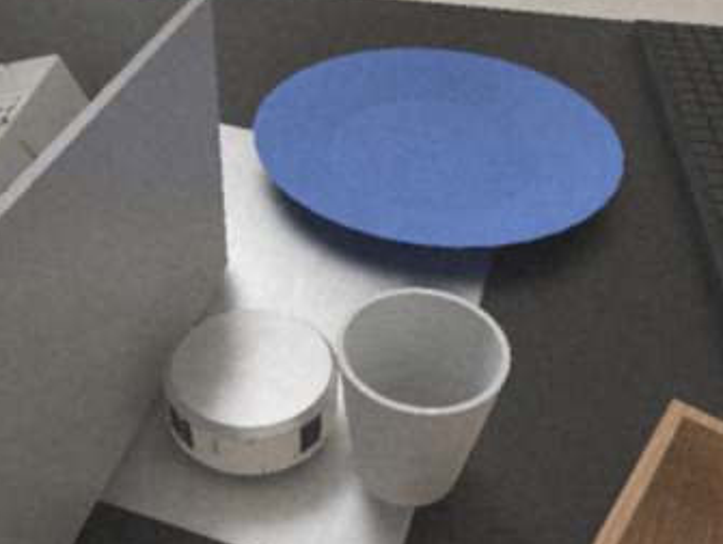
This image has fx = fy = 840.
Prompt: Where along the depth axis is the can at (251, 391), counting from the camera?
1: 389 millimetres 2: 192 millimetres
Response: 1

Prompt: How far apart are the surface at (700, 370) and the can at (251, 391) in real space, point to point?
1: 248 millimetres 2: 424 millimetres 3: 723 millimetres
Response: 1

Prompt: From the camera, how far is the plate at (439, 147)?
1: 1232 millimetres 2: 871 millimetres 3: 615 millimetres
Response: 3

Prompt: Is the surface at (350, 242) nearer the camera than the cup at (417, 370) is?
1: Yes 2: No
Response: 2

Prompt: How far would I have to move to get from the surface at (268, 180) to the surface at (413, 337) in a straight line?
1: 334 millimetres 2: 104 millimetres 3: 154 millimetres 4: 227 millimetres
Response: 4

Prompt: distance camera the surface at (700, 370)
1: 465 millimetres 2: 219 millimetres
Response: 1

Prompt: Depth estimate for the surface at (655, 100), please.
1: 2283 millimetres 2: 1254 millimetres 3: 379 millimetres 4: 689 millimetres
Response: 4

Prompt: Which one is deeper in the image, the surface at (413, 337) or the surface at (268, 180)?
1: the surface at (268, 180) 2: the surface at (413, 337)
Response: 1

